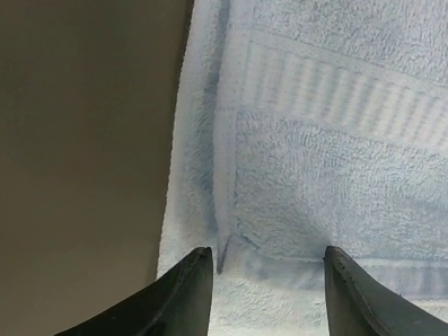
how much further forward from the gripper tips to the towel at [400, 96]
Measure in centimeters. Roughly 4.4 centimetres ahead of the tips.
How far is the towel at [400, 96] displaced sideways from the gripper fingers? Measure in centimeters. 4.5 centimetres to the right.
